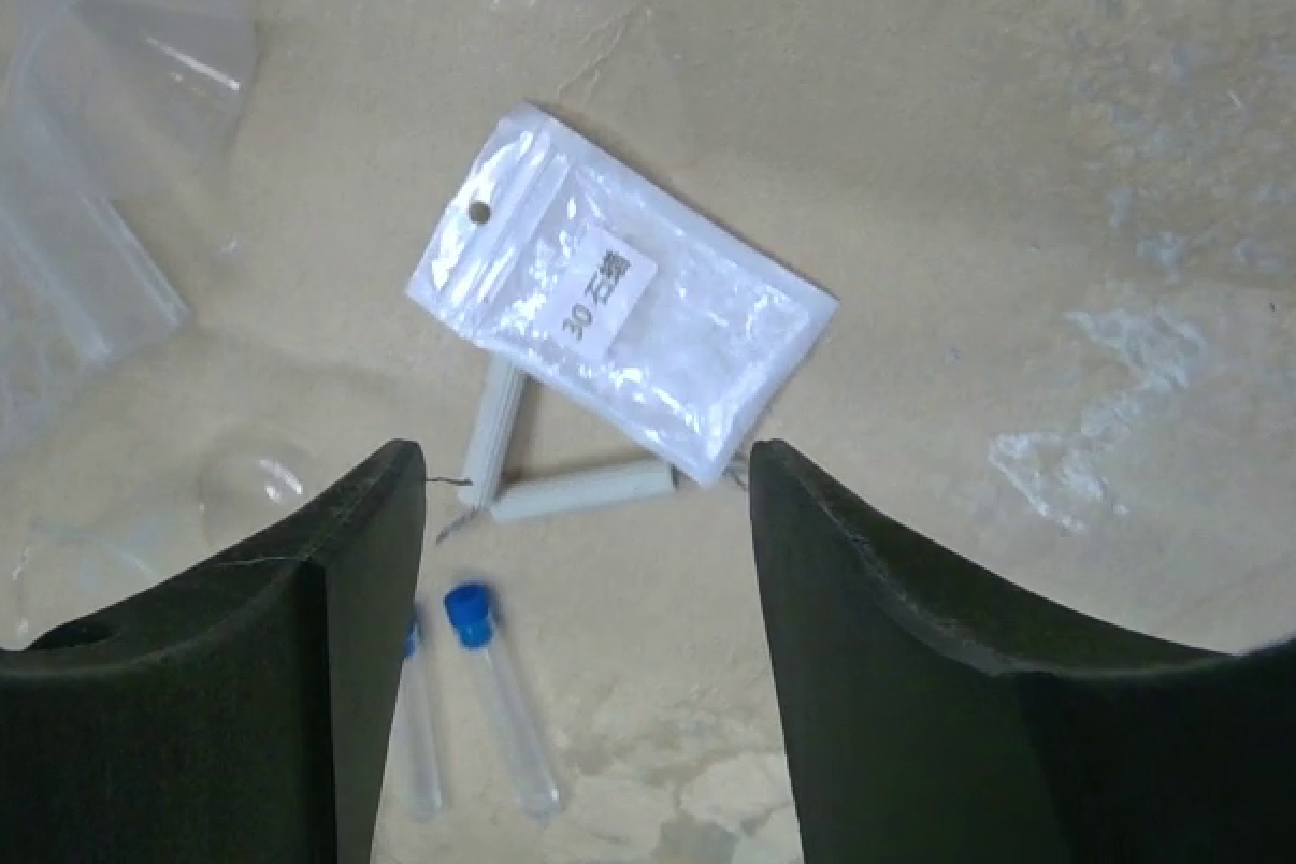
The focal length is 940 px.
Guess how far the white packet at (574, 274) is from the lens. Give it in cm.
It's roughly 23.8 centimetres from the lens.
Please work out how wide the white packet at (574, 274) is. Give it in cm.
I'd put it at 5.6 centimetres.
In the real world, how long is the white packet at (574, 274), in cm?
I'd put the white packet at (574, 274) at 9.6 centimetres.
